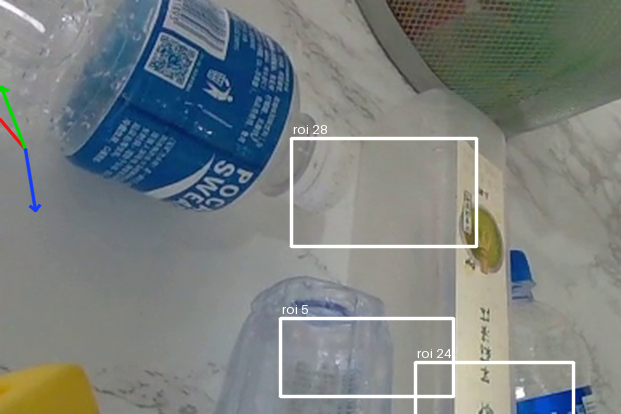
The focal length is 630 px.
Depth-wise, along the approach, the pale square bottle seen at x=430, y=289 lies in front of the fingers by 12 centimeters.
